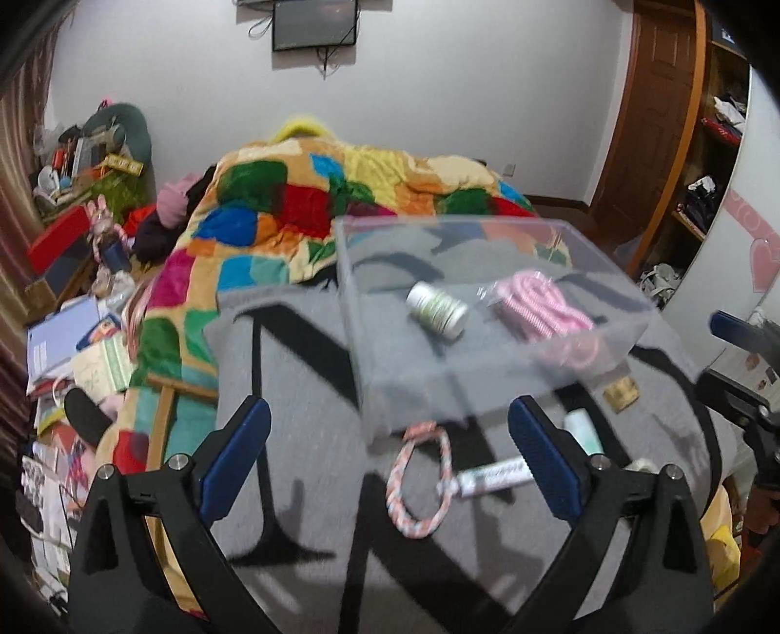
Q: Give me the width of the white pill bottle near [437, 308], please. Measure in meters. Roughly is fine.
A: About 0.03 m across.
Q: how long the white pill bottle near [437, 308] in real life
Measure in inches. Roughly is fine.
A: Roughly 2 in.
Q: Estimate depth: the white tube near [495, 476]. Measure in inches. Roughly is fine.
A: I'd estimate 6 in.
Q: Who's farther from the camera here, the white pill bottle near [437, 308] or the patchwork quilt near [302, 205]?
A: Farther: the patchwork quilt
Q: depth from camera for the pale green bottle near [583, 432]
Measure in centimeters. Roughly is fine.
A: Depth: 17 cm.
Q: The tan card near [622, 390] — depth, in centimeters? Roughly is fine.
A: 20 cm, roughly.
